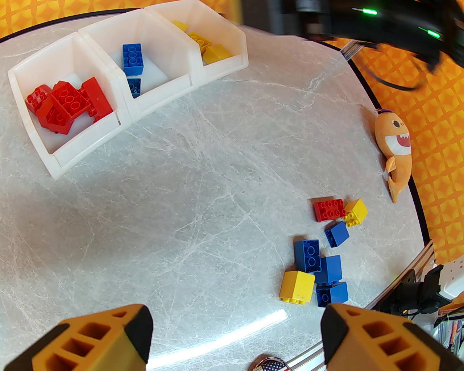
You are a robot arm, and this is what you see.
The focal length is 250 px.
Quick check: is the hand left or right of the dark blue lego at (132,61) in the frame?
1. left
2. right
2

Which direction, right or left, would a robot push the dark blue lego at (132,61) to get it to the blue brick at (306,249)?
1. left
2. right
2

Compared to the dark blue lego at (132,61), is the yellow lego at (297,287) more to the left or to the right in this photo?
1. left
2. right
2

